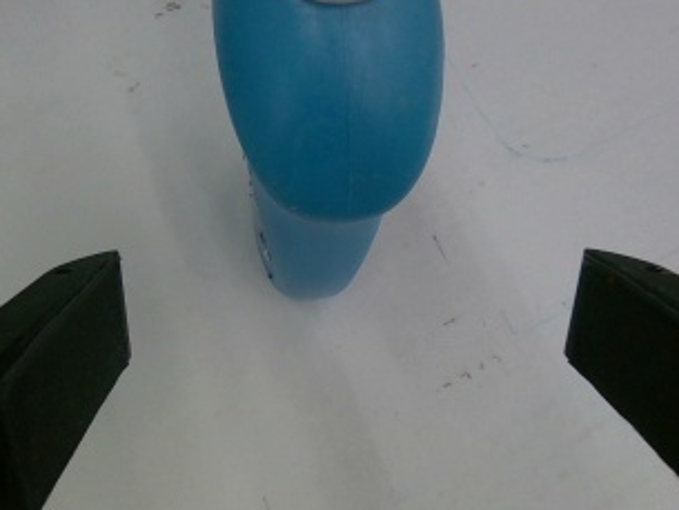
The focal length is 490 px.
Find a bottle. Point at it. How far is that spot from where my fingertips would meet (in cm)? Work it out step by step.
Where the fingertips would meet: at (340, 270), depth ≈ 11.2 cm
Bottle: at (328, 38), depth ≈ 9.5 cm
Ahead = object depth - fingertip depth = 9.5 - 11.2 = -1.7 cm
Right of the fingertips ≈ -0.4 cm
Down from the fingertips ≈ -4.6 cm
Straight-line distance = √(ahead² + right² + down²) = √((-1.7)² + (-0.4)² + (-4.6)²) = 4.9 cm
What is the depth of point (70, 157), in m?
0.269
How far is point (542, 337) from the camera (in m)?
0.251
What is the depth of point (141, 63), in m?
0.285
